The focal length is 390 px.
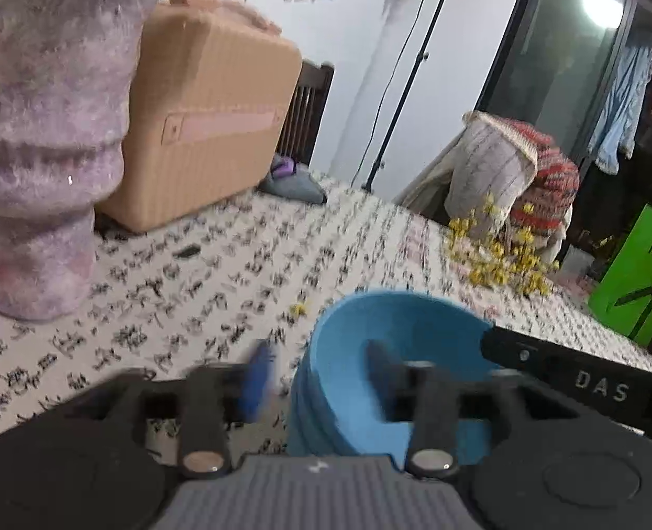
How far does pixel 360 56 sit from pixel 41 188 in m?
1.732

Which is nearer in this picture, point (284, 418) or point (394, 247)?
point (284, 418)

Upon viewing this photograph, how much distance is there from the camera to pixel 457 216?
1253 millimetres

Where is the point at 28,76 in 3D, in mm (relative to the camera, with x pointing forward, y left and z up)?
(150, 165, 102)

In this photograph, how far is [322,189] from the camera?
0.700 m

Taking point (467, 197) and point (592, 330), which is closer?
point (592, 330)

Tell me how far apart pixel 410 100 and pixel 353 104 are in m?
0.314

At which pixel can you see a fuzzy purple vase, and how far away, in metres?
(42,145), 0.174 metres

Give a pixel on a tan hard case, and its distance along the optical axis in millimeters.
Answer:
(205, 122), 384 millimeters

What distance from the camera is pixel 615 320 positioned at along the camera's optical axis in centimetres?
69.3

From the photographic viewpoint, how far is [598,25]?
155.2cm

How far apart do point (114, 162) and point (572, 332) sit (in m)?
0.725

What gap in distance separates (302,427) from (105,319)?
0.203 m

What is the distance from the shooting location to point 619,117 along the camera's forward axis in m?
2.083

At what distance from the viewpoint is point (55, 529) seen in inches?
1.41

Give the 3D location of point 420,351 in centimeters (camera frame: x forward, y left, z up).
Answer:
(27.2, -6.8, -6.3)

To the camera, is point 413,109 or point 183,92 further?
point 413,109

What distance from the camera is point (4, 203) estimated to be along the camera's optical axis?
0.576 feet

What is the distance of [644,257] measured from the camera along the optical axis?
2.053 feet
